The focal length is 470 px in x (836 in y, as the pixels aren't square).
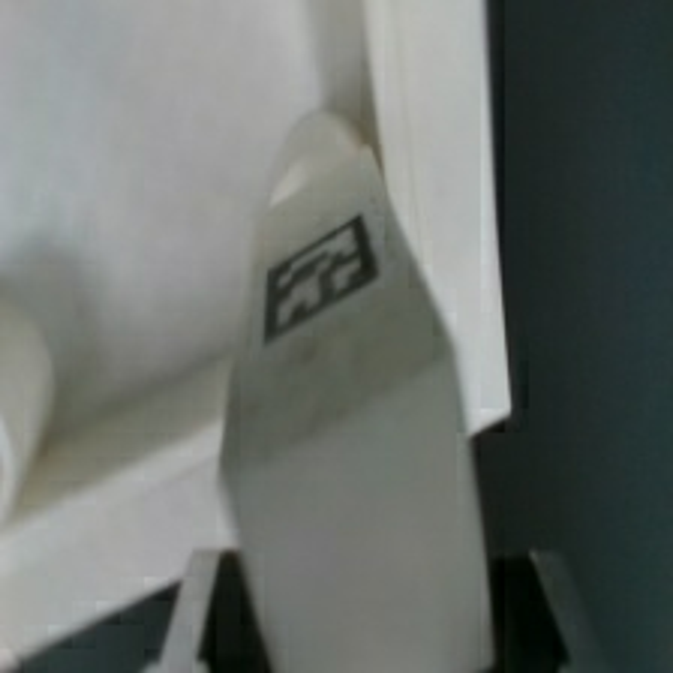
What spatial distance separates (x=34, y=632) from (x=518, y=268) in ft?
0.588

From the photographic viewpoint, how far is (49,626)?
159 millimetres

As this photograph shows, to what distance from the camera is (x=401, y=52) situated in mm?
120

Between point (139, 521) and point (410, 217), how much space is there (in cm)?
10.0

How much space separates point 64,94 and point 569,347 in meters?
0.176

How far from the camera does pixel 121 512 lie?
0.150 m

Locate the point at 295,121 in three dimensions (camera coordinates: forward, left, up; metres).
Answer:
(0.150, 0.014, 0.037)

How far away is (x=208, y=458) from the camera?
147 millimetres

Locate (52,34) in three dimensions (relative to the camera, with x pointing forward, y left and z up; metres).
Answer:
(0.140, 0.085, 0.049)

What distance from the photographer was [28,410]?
0.151 meters

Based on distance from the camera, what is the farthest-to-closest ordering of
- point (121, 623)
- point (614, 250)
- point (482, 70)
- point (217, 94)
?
point (121, 623) → point (614, 250) → point (217, 94) → point (482, 70)

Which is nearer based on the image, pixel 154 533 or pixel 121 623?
pixel 154 533

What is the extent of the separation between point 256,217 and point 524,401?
0.349ft

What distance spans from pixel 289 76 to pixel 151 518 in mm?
89

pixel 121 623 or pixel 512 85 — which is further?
pixel 121 623

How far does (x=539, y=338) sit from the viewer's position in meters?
0.174

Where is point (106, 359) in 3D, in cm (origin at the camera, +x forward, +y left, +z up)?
(16.6, 8.2, -0.5)

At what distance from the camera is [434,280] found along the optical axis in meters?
0.135

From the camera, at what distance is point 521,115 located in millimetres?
153

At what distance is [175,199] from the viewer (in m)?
0.154

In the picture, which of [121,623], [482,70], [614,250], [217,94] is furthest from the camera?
[121,623]
